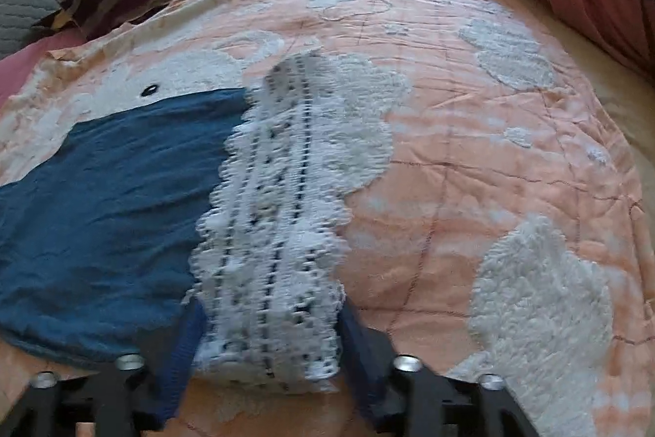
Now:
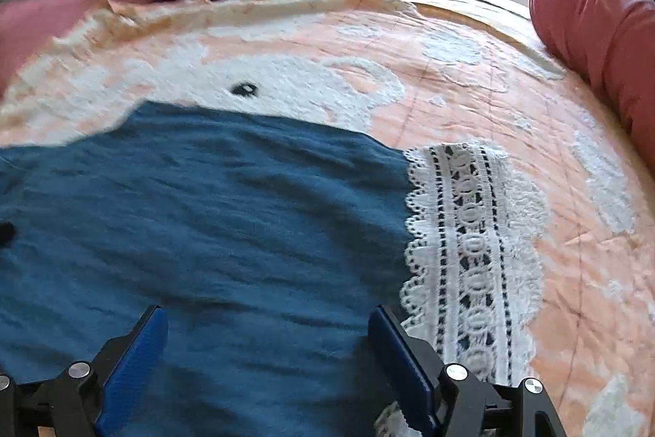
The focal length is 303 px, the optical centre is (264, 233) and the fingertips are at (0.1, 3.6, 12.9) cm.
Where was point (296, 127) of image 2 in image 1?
[173, 101]
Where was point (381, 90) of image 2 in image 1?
[258, 50]
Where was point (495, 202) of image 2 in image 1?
[306, 84]
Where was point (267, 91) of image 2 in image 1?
[165, 85]
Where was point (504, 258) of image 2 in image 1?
[311, 120]
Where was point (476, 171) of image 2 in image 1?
[290, 71]
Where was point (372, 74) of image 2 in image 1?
[254, 41]
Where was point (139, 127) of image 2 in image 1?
[76, 143]
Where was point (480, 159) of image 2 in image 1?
[293, 60]
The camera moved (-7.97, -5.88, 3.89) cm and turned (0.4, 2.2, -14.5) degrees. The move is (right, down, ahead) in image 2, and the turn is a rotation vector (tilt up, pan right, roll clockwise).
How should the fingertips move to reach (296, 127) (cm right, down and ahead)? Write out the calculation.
Same point in image 1: (173, 101)
Lens distortion: too large to triangulate
Estimated depth ≈ 19.7 cm
Right of the camera ≈ 2.2 cm
Down from the camera ≈ -7.2 cm
From the fingertips = (right, down, depth) - fingertips = (2.2, -7.2, 19.7) - (0.1, 3.6, 12.9) = (2.1, -10.8, 6.8) cm
Would the fingertips close on that exact spot? no
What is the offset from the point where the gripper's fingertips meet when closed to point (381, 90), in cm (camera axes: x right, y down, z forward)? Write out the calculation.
Same point in image 1: (258, 50)
Lens distortion: too large to triangulate
Estimated depth ≈ 24.8 cm
Right of the camera ≈ 11.0 cm
Down from the camera ≈ -13.5 cm
From the fingertips = (right, down, depth) - fingertips = (11.0, -13.5, 24.8) - (0.1, 3.6, 12.9) = (10.9, -17.1, 11.9) cm
Would the fingertips close on that exact spot? no
